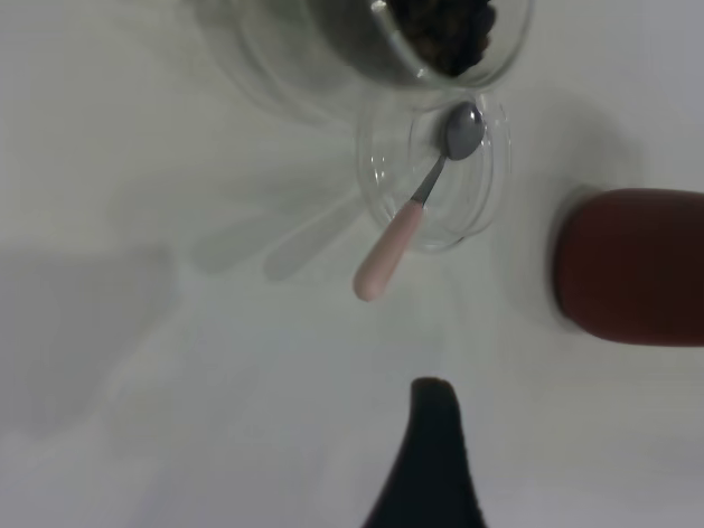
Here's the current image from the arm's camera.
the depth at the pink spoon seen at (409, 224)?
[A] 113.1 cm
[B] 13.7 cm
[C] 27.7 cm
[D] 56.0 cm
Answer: C
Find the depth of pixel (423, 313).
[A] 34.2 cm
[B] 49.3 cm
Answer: A
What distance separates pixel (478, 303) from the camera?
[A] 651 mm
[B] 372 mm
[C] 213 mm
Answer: B
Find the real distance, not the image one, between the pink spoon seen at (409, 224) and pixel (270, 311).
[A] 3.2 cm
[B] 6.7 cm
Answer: B
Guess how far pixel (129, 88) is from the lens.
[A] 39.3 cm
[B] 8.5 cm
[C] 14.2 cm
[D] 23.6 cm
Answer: D
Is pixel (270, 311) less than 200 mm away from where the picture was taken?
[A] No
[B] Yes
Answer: A
